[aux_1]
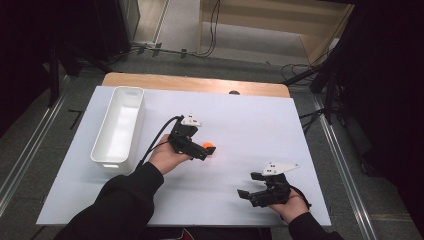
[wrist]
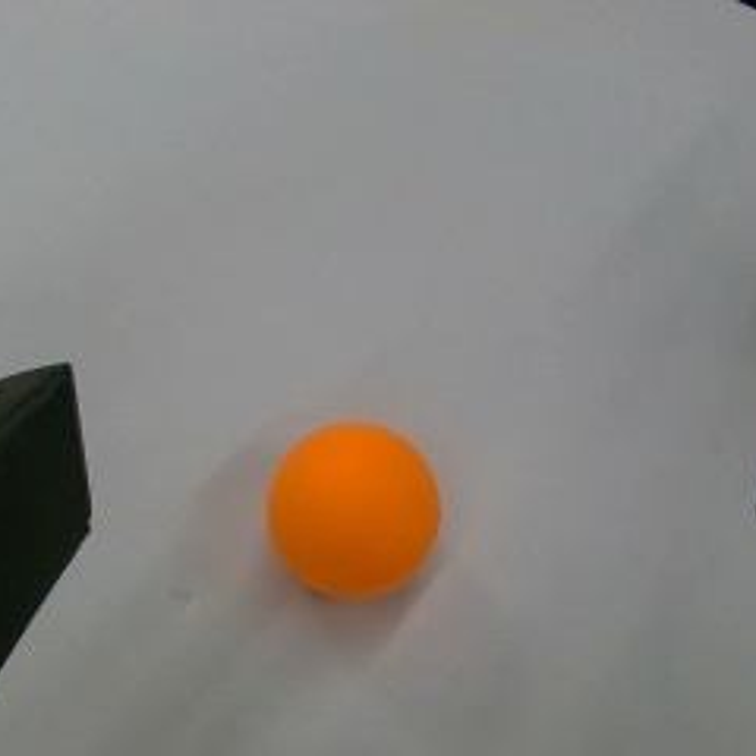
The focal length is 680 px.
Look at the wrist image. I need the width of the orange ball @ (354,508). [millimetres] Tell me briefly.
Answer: Around 38 mm across.
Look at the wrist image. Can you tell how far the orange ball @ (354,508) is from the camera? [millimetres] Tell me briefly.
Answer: Roughly 144 mm.
